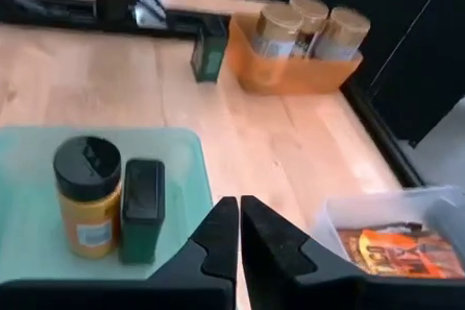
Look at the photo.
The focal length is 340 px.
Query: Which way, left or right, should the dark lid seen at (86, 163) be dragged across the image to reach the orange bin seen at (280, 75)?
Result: Right.
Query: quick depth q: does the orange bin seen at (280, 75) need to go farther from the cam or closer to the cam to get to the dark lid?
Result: Closer.
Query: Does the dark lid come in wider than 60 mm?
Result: Nope.
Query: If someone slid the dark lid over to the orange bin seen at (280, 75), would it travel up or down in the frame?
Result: Up.
